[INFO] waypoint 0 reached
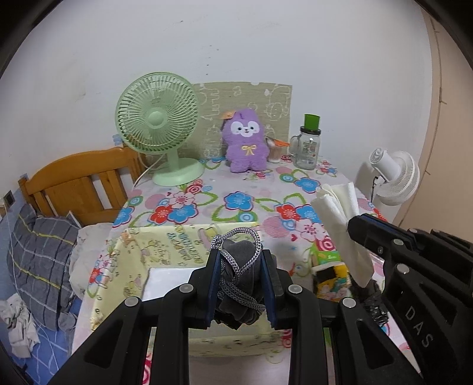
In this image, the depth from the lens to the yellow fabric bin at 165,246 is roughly 242 mm.
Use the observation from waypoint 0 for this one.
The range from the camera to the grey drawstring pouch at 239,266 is 108 mm.
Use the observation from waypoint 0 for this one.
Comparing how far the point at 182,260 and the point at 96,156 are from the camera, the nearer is the point at 182,260.
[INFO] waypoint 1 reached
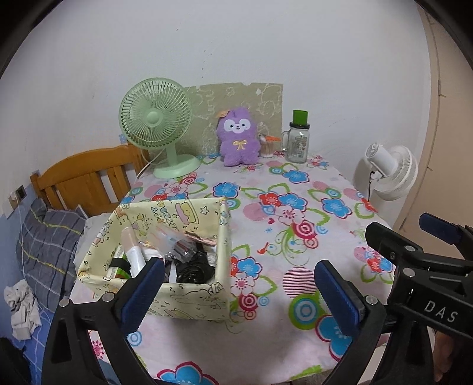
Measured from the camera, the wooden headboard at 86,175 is 650 mm away.
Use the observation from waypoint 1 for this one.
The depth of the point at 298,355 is 163 mm.
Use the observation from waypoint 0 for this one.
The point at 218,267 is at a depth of 101 mm.
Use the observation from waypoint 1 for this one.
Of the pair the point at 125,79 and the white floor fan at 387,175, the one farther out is the white floor fan at 387,175.
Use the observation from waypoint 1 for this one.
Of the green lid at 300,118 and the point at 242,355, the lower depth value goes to the point at 242,355.
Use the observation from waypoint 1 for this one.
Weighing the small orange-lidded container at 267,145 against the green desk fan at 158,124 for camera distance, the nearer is the green desk fan.
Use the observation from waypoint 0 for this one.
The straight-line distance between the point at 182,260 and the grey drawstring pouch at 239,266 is 180 mm.
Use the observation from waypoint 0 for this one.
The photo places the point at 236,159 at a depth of 543 mm.
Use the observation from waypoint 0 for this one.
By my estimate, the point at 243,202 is 441 mm from the camera.
